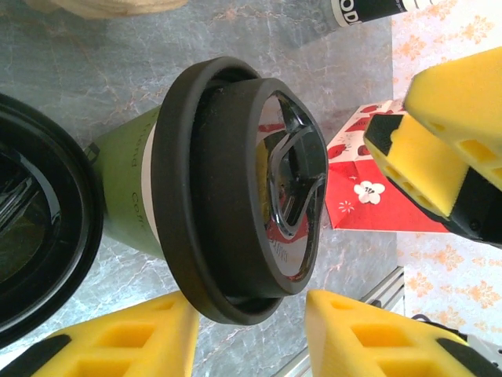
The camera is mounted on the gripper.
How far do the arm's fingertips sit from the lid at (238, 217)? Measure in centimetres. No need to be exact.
About 3 centimetres straight-line.
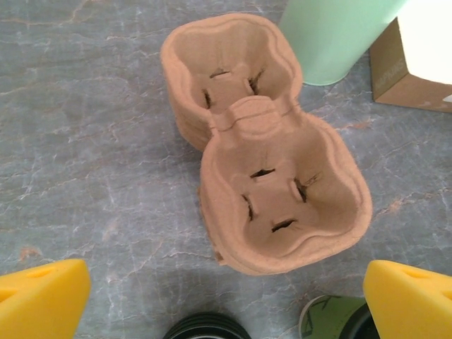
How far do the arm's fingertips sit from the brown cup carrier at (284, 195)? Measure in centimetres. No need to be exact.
About 14 centimetres straight-line.
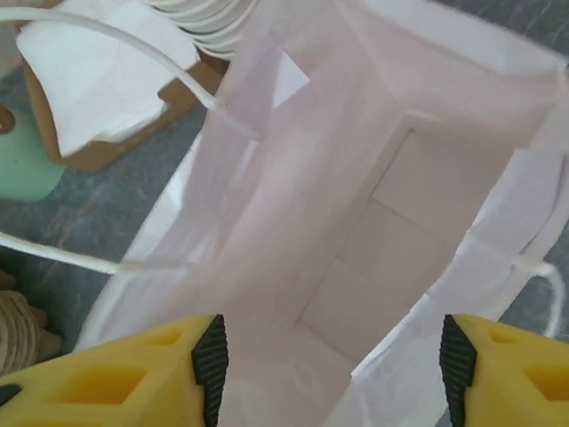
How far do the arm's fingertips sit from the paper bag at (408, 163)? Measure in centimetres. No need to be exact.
About 33 centimetres straight-line.
